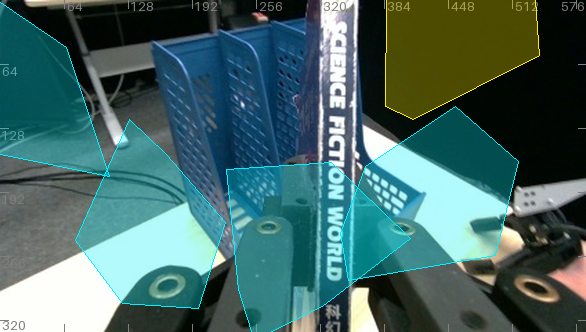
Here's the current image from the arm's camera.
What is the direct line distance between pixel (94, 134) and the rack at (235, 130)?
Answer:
1.56 meters
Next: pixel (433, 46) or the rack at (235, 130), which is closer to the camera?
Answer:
The rack at (235, 130)
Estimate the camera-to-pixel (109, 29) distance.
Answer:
1.54 meters
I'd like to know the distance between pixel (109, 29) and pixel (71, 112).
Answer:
0.47 meters
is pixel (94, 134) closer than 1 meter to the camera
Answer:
No
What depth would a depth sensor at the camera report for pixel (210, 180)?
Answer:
0.35 meters
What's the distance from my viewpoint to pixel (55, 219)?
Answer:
1.20 meters
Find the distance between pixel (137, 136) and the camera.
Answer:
1.65 meters
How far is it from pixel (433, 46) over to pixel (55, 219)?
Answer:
1.67 meters
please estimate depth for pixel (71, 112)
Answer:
1.45 meters
